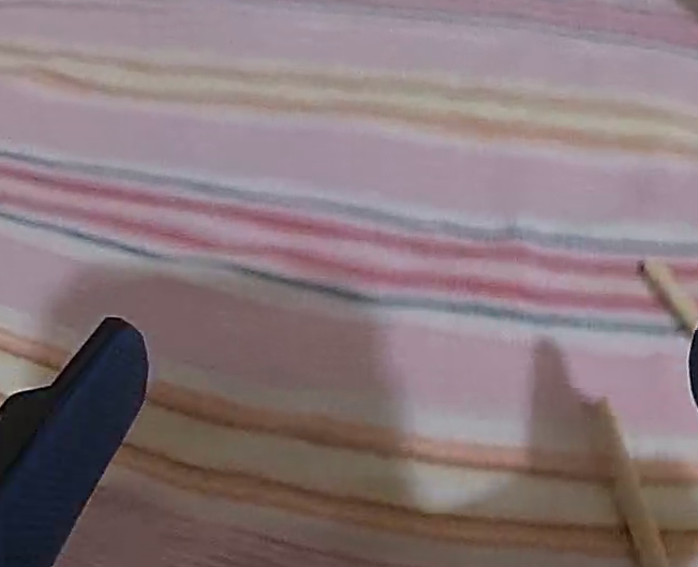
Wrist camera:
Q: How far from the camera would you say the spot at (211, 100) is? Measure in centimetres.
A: 24.2 centimetres.
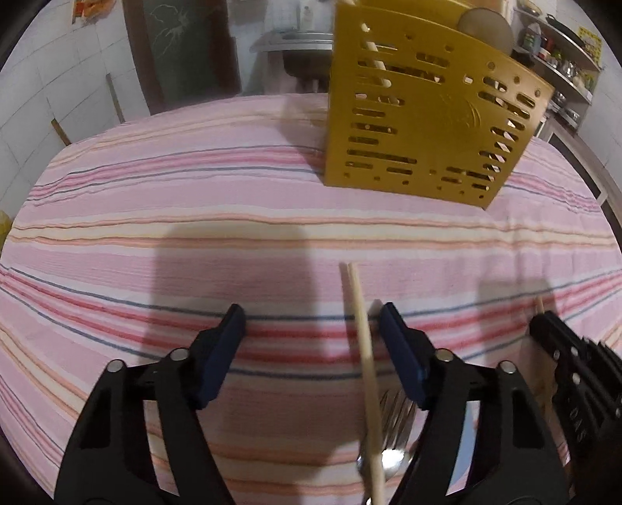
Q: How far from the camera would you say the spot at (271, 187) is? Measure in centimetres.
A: 16.8 centimetres.
